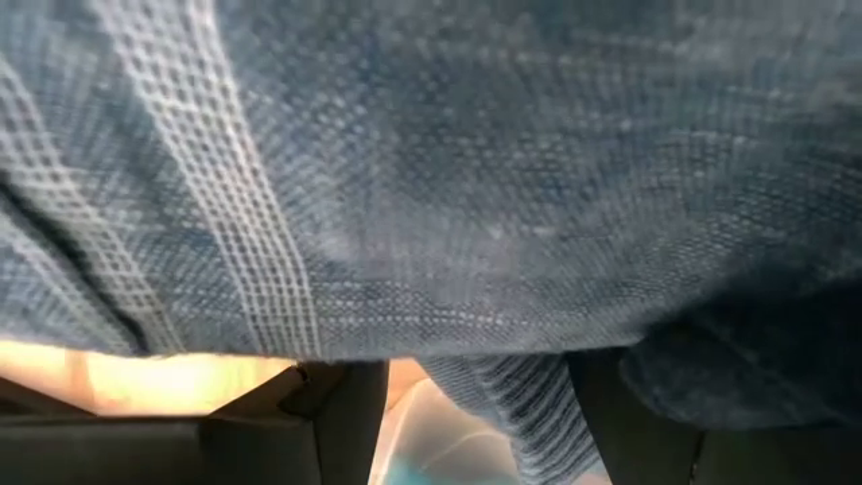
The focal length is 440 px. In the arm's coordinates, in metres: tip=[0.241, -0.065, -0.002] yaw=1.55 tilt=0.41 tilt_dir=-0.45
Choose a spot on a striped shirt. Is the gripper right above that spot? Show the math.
Striped shirt: at (501, 402)
Spot straight below the gripper: (475, 323)
Gap right in the image ≈ 0.008 m
Gap up in the image ≈ 0.001 m
Image right, in the arm's axes = (cos(yaw), sin(yaw)) = (cos(1.55), sin(1.55)) = (0.021, 1.000)
Image up, in the arm's axes = (-sin(yaw), cos(yaw)) = (-1.000, 0.021)
Move = gap right × image right + gap up × image up = 0.008 × (0.021, 1.000) + 0.001 × (-1.000, 0.021) = (-0.001, 0.008) m
Target = tip + move = (0.241, -0.065) + (-0.001, 0.008) = (0.240, -0.057) m
Distance to move = √((-0.001)² + 0.008²) = 0.008 m
Lined up (within 0.02 m)? 0.008 < 0.02, so yes
